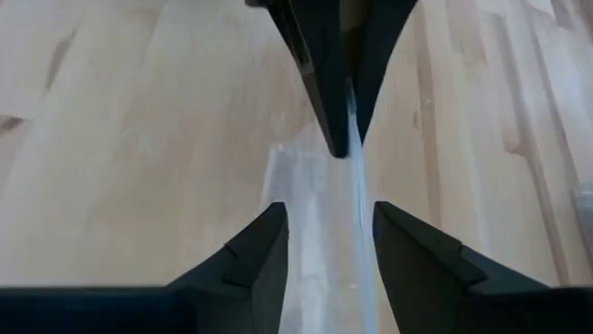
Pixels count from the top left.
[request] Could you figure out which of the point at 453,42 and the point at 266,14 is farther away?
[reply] the point at 453,42
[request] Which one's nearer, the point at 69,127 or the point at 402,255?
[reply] the point at 402,255
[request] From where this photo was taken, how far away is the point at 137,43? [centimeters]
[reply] roughly 23.2 centimetres
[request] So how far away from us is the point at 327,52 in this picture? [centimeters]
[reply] roughly 12.0 centimetres
